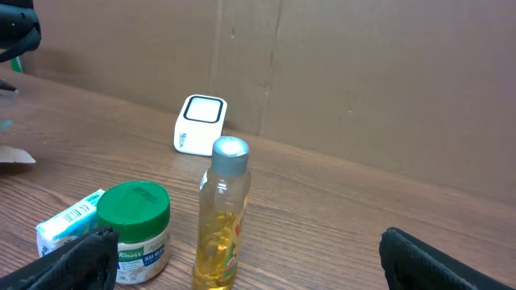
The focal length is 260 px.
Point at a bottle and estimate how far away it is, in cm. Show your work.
Location: (226, 180)
Endpoints: (200, 211), (242, 217)
Size in pixels = √((242 - 200)² + (217 - 211)²) = 42 px
Real size ≈ 3.7 cm
Depth = focal length × real size / size in pixels = 260 × 3.7 / 42 = 22.9 cm
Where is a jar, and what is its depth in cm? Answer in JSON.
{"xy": [133, 206], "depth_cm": 24.6}
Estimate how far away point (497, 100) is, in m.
0.491
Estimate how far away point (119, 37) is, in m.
0.690
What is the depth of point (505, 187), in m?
0.540
